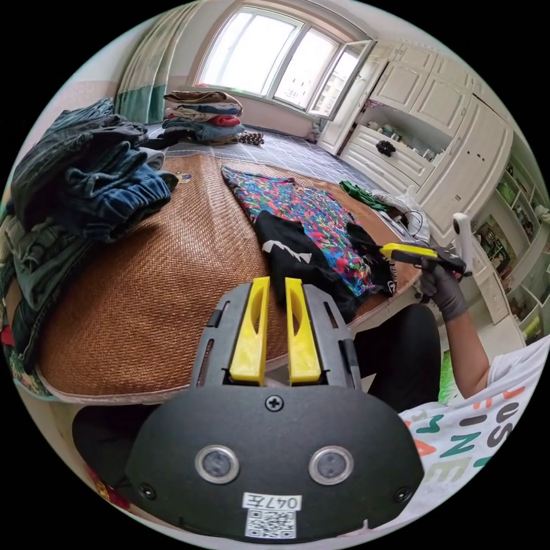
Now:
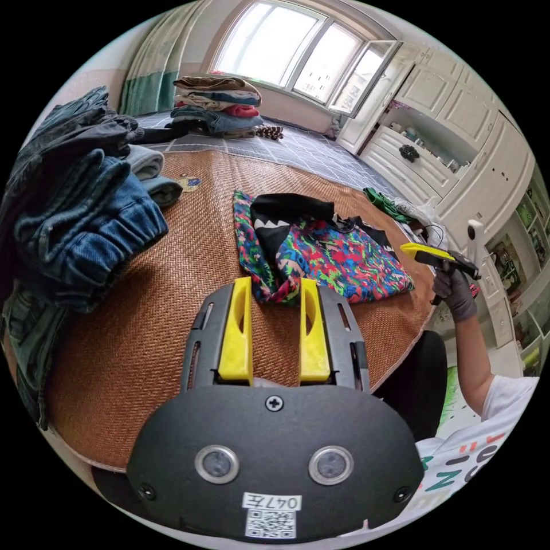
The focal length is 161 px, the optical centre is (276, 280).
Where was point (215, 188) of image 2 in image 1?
[204, 179]
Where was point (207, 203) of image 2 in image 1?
[197, 189]
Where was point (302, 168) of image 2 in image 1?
[279, 166]
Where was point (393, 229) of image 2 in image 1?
[369, 214]
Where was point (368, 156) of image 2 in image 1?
[347, 156]
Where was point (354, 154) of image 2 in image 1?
[334, 155]
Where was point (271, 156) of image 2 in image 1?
[252, 158]
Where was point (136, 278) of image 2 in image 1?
[144, 230]
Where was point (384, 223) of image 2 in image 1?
[360, 210]
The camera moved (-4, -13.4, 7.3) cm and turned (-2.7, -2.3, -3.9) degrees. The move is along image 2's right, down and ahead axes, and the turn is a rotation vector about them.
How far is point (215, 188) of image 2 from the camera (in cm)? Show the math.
Same point in image 1: (204, 179)
Lens distortion: too large to triangulate
Estimated depth: about 40.5 cm
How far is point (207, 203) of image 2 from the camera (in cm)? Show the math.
Same point in image 1: (197, 189)
Lens distortion: too large to triangulate
Estimated depth: about 36.1 cm
